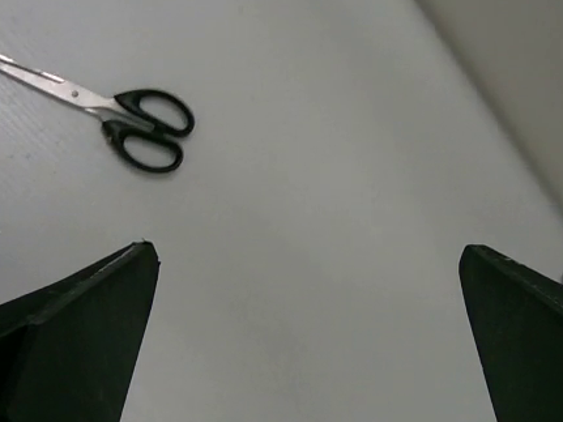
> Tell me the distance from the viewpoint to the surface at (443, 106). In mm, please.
Depth: 573 mm.
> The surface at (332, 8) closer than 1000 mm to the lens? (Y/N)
Y.
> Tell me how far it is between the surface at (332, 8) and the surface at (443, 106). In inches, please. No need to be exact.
About 7 in.
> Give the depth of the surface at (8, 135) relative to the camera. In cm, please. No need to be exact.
Approximately 34 cm.
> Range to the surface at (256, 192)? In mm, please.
The surface at (256, 192) sits about 427 mm away.
